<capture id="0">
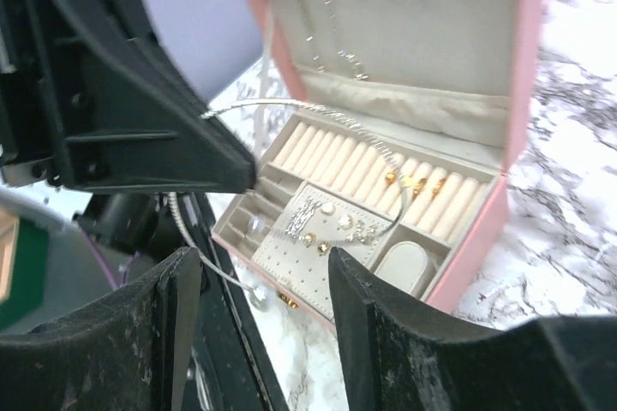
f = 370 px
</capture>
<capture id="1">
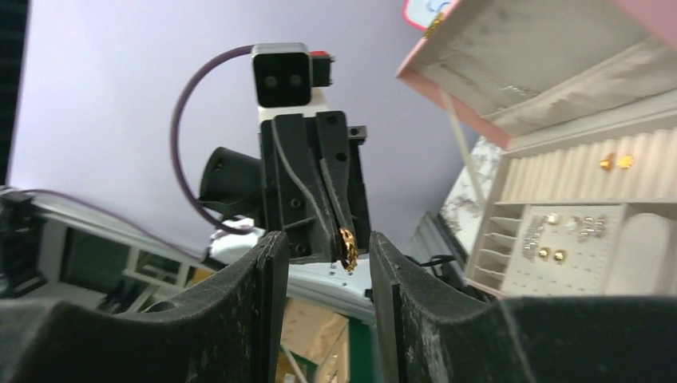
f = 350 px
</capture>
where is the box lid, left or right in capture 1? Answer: right
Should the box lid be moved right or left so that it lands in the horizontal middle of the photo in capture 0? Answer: left
